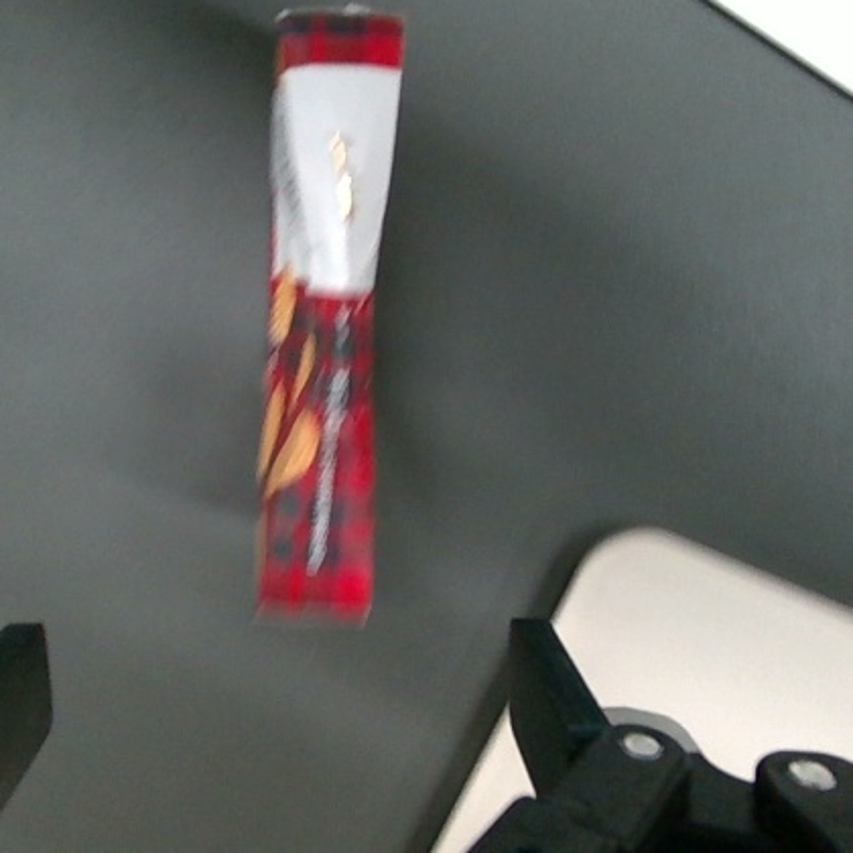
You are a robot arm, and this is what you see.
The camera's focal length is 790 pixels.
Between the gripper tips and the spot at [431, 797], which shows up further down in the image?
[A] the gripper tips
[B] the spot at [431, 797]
[B]
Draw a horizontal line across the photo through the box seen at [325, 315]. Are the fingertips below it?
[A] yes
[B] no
[A]
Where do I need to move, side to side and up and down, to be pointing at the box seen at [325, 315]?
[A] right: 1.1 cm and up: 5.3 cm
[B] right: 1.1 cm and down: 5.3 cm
[A]
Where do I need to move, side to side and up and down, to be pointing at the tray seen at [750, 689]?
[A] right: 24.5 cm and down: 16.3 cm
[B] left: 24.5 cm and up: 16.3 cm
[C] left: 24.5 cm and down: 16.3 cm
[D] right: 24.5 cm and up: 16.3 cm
[A]
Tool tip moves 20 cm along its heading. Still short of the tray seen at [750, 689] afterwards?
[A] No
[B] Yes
[B]
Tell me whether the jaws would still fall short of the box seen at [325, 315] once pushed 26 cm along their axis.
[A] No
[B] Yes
[A]
